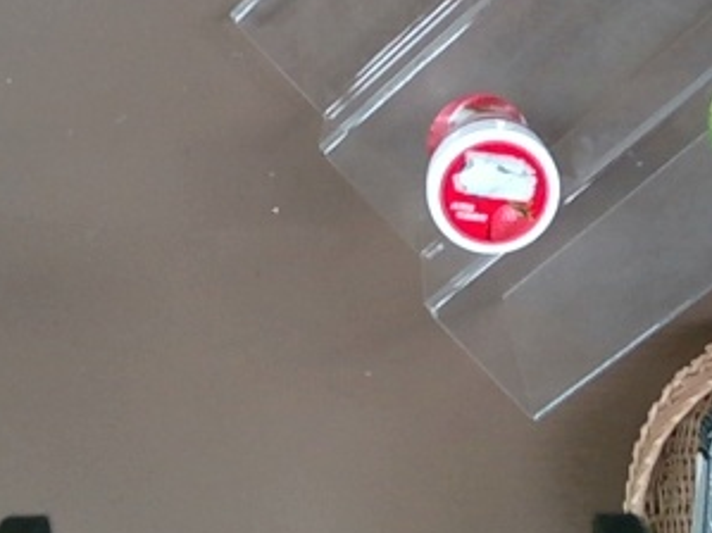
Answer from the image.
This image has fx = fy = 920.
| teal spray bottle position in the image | Teal spray bottle not visible |
